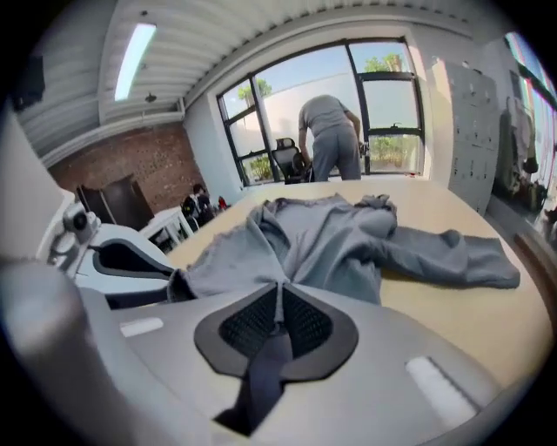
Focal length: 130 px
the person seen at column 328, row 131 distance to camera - 954 millimeters
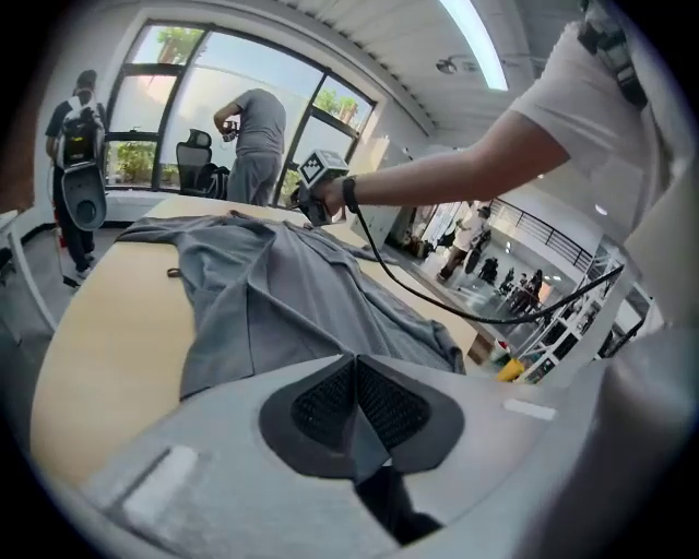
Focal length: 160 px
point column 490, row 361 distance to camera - 1638 millimeters
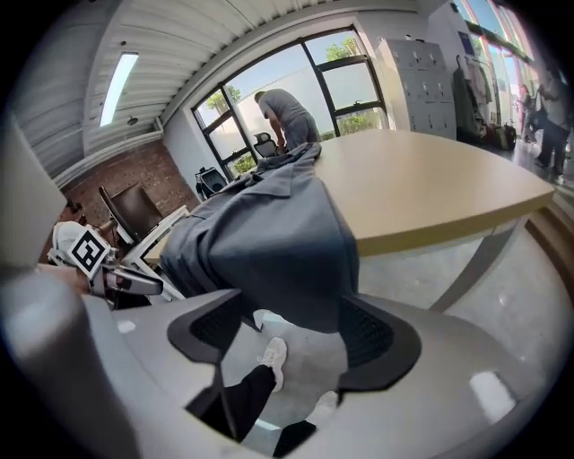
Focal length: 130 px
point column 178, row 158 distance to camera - 2503 millimeters
